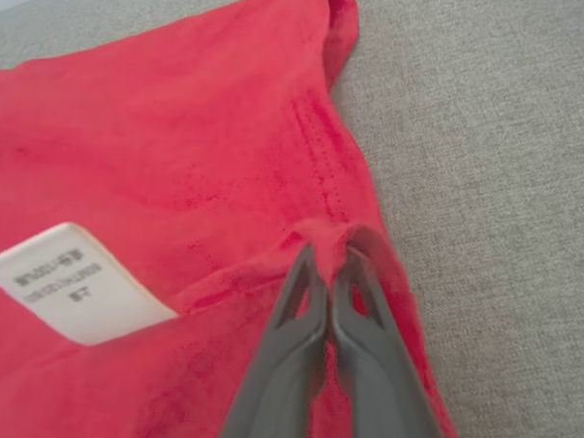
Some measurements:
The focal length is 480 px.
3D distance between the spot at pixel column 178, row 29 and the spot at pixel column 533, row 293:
206 millimetres
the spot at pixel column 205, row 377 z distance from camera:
140 millimetres
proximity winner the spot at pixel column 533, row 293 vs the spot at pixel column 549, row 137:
the spot at pixel column 533, row 293
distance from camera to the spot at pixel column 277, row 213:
172 millimetres
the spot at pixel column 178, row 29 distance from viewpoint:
249 millimetres
